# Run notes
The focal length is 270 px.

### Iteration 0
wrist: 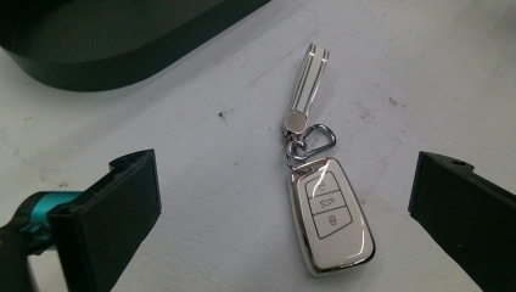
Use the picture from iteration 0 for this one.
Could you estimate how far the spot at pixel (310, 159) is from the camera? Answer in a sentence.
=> Along the camera's viewing axis, the spot at pixel (310, 159) is 19.4 cm out.
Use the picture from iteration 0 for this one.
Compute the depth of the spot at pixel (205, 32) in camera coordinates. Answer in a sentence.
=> The spot at pixel (205, 32) is at a depth of 23.9 cm.

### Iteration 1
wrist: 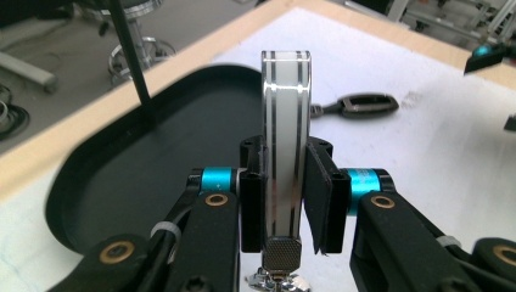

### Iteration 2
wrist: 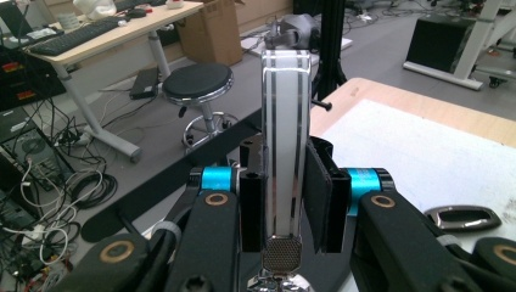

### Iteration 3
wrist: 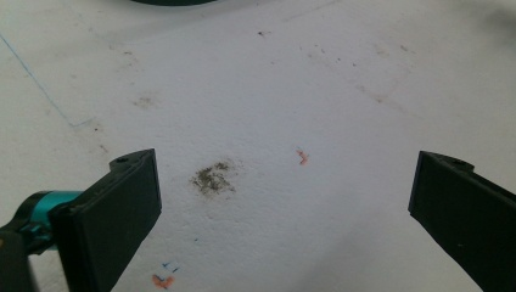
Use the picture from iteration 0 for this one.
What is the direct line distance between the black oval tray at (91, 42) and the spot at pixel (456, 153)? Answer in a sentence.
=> In the real scene, the black oval tray at (91, 42) and the spot at pixel (456, 153) are separated by 32.2 cm, point to point.
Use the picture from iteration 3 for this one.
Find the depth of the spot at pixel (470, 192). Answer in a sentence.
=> The z-distance from the camera to the spot at pixel (470, 192) is 7.3 cm.
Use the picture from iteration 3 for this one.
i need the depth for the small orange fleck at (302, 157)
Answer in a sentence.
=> From where the picture was taken, the small orange fleck at (302, 157) is about 16.5 cm away.
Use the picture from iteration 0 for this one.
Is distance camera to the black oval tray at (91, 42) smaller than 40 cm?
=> yes
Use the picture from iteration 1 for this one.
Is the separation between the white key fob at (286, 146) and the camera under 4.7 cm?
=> no
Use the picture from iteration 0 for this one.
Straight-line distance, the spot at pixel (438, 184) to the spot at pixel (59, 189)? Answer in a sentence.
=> Measured point to point, the spot at pixel (438, 184) and the spot at pixel (59, 189) are 20.5 cm apart.
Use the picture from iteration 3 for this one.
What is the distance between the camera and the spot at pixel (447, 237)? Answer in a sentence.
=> The depth at the spot at pixel (447, 237) is 8.1 cm.
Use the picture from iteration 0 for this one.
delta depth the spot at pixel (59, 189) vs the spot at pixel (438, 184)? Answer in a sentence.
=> The additional distance from the camera to the spot at pixel (59, 189), beyond the spot at pixel (438, 184), is 8.7 cm.
